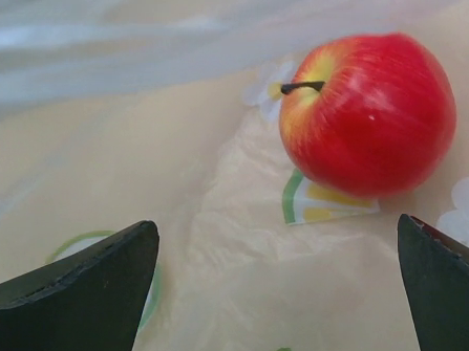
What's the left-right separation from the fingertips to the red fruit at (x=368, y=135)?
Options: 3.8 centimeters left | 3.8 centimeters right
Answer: 3.8 centimeters right
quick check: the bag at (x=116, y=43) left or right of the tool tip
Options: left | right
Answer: left
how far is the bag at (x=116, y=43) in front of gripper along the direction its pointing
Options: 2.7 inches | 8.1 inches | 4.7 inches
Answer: 8.1 inches
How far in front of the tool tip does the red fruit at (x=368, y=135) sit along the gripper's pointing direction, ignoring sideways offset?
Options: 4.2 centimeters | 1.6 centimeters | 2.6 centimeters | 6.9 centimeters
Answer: 4.2 centimeters
